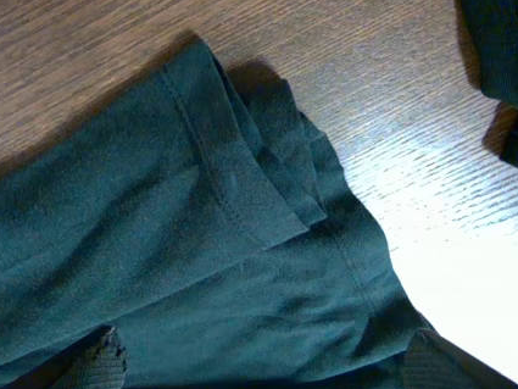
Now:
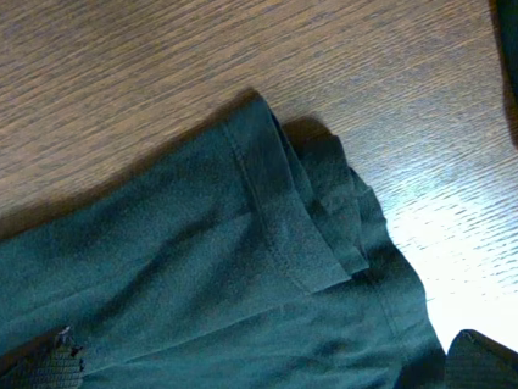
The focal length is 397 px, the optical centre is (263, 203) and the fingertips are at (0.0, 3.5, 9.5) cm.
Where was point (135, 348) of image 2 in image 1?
[88, 317]
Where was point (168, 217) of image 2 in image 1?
[110, 176]
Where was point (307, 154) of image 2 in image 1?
[254, 99]
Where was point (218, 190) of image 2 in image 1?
[160, 143]
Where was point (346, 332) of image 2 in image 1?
[310, 287]
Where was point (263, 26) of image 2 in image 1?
out of view
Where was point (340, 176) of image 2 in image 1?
[289, 120]
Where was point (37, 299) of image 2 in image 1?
out of view
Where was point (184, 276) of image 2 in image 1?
[132, 237]
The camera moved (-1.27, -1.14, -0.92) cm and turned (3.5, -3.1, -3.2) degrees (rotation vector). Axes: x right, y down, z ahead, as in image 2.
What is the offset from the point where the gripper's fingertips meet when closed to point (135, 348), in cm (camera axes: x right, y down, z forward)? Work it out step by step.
Same point in image 1: (88, 317)
Lens distortion: small
Corrected for the turn = (88, 317) rotated by (-3.5, 3.1, 3.2) degrees = (103, 331)
Parallax in x = 103 - 135 = -32 px
Pixels from centre = 103 - 263 = -160 px
Depth = (focal length · move right - pixels from centre · move ahead) / parallax = (397 · (-1.27) - (-160) · (-0.92)) / (-32) = (-504.19 - 147.2) / (-32) = -651.39 / (-32) = 20.4 cm
Right of the camera = (x - centre x) · depth / focal length = (135 - 263) · 20.4 / 397 = -6.6 cm
Down from the camera = (y - centre y) · depth / focal length = (348 - 203) · 20.4 / 397 = 7.5 cm
From the fingertips = (right, down, depth) - fingertips = (-6.6, 7.5, 20.4) - (0.0, 3.5, 9.5) = (-6.6, 4.0, 10.9) cm
Between the fingers? no
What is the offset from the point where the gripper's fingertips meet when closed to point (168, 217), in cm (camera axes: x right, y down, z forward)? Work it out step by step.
Same point in image 1: (110, 176)
Lens distortion: small
Corrected for the turn = (110, 176) rotated by (-3.5, 3.1, 3.2) degrees = (136, 193)
Parallax in x = 136 - 168 = -32 px
Pixels from centre = 136 - 263 = -127 px
Depth = (focal length · move right - pixels from centre · move ahead) / parallax = (397 · (-1.27) - (-127) · (-0.92)) / (-32) = (-504.19 - 116.84) / (-32) = -621.03 / (-32) = 19.4 cm
Right of the camera = (x - centre x) · depth / focal length = (168 - 263) · 19.4 / 397 = -4.6 cm
Down from the camera = (y - centre y) · depth / focal length = (217 - 203) · 19.4 / 397 = 0.7 cm
From the fingertips = (right, down, depth) - fingertips = (-4.6, 0.7, 19.4) - (0.0, 3.5, 9.5) = (-4.6, -2.8, 9.9) cm
Between the fingers? no
